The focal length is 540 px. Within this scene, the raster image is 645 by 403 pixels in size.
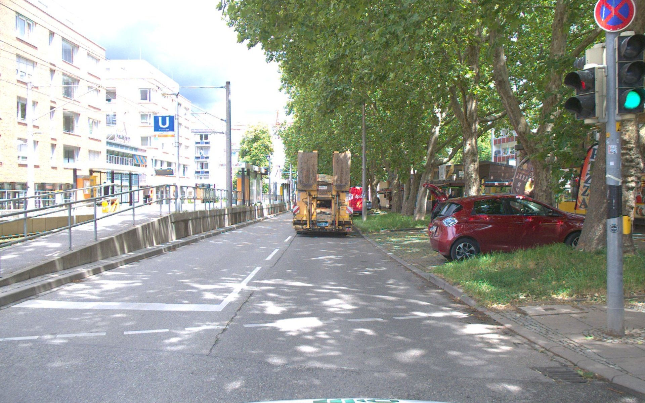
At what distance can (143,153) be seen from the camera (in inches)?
2578

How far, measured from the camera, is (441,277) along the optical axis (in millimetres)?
10299

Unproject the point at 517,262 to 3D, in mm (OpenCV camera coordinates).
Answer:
(3464, 1114, 9930)

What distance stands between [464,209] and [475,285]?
4138mm

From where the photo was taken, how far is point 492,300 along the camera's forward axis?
8086mm

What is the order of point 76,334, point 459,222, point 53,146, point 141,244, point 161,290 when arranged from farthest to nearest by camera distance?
point 53,146 > point 141,244 > point 459,222 > point 161,290 > point 76,334

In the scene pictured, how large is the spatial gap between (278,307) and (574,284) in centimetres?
453

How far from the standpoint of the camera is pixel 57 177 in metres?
42.7

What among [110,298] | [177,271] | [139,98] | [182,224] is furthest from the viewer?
[139,98]

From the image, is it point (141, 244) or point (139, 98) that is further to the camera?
point (139, 98)

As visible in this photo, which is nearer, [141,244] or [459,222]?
[459,222]

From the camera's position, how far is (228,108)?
1128 inches

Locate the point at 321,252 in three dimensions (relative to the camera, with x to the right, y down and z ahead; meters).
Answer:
(-0.20, 1.56, 16.30)

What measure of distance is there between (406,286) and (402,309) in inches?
84.4

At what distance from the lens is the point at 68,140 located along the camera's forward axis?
1756 inches

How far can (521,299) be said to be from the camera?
8108mm

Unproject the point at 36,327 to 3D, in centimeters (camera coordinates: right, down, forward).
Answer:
(-345, 146, 642)

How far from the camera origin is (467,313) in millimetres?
7683

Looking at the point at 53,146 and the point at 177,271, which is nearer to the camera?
the point at 177,271

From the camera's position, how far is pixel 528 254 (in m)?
10.1

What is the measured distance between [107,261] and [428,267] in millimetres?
7251

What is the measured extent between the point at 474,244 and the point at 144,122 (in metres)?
61.5

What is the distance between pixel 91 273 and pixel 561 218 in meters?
10.3
